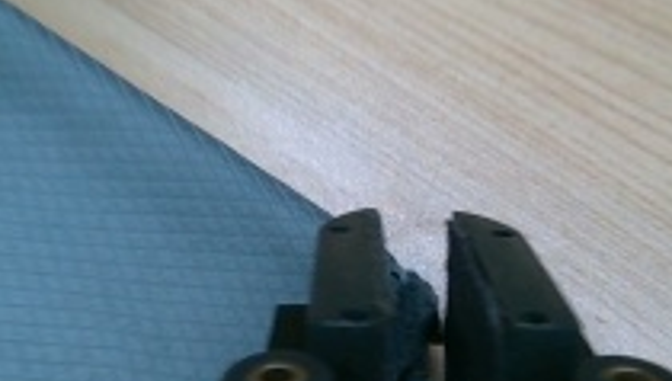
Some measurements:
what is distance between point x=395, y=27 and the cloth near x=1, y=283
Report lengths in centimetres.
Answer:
about 9.0 cm
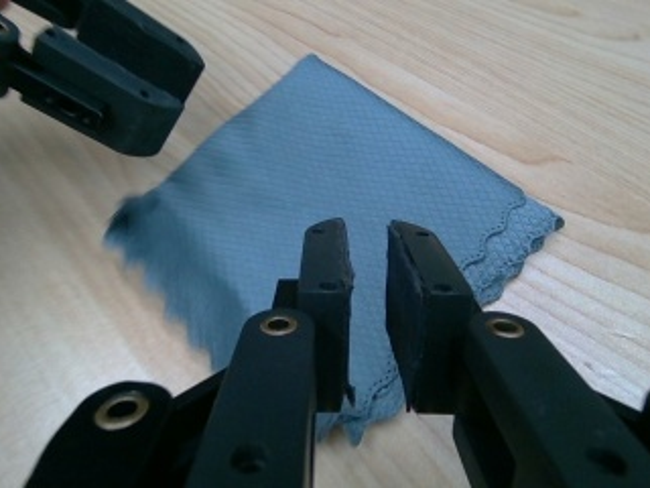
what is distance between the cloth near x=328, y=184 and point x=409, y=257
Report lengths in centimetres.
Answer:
about 10.2 cm
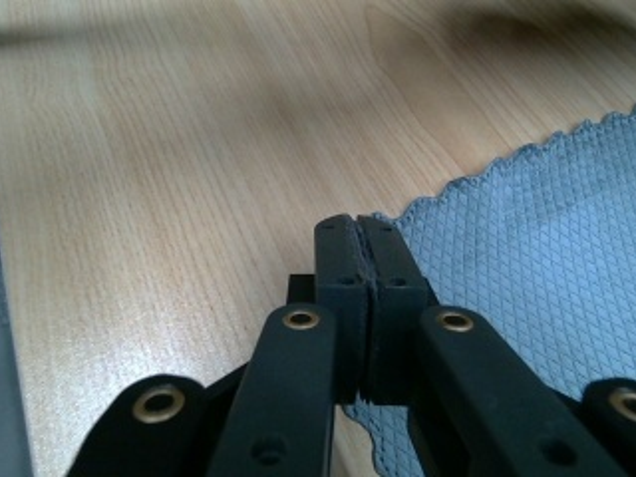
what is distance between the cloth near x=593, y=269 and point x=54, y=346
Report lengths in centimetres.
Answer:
about 13.3 cm
